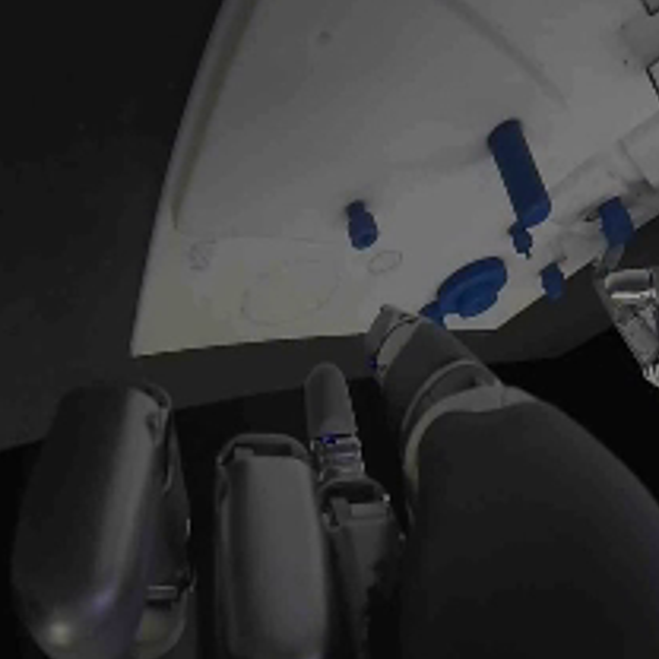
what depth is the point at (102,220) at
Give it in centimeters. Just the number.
18.0
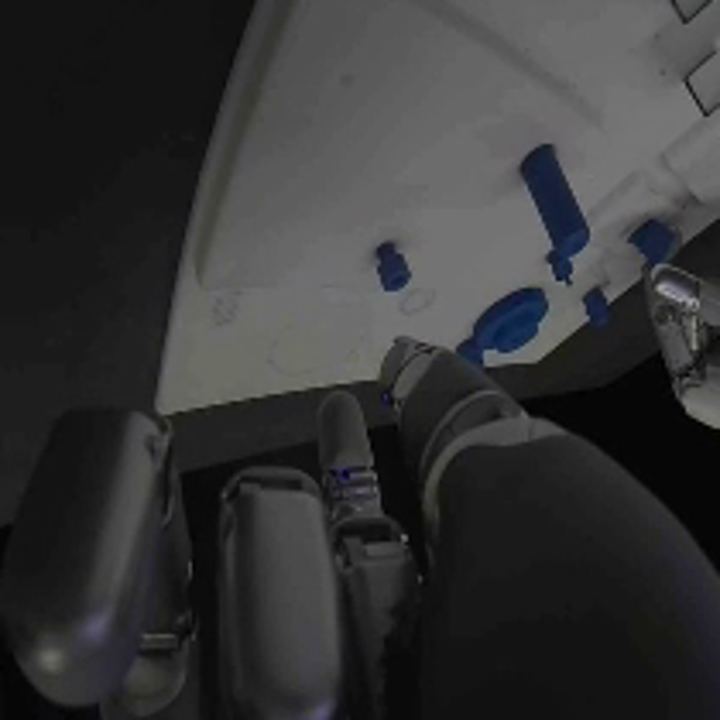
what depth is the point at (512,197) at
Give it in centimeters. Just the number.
20.4
